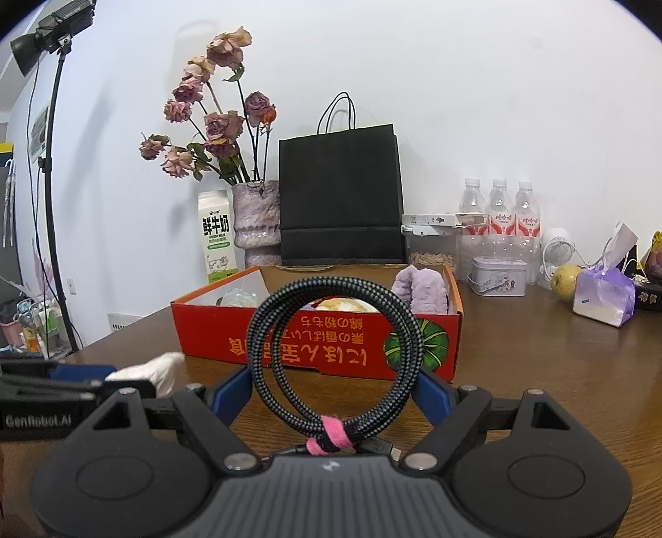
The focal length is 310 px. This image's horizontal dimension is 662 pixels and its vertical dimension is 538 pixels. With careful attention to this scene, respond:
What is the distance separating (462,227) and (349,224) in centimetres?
21.9

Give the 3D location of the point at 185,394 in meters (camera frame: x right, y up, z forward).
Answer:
(-0.045, -0.029, 0.084)

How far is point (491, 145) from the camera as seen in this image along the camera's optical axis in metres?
0.555

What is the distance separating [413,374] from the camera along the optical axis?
0.365ft

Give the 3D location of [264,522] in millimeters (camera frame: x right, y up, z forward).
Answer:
(-11, -36, 39)

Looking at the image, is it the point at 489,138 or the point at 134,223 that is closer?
the point at 489,138

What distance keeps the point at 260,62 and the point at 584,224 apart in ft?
3.040

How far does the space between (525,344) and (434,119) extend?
1.713 ft

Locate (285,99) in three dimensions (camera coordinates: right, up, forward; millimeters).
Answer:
(-118, 508, 659)

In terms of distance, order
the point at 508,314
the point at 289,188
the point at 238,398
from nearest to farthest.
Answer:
the point at 238,398 < the point at 508,314 < the point at 289,188

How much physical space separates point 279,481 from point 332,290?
0.076 m

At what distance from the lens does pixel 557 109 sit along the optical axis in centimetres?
46.4

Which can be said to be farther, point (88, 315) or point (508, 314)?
point (88, 315)

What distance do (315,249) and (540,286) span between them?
500 mm

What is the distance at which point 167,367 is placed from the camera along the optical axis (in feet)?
0.595

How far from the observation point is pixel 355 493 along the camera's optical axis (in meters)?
0.047

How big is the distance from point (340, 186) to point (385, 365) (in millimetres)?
413

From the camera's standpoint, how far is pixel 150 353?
14.73 inches

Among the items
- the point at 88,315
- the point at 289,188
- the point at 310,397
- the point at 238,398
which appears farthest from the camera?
the point at 88,315

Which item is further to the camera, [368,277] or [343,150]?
[343,150]

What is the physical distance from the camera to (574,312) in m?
0.394

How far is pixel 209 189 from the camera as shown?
2.622 feet

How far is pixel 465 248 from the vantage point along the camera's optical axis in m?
0.578
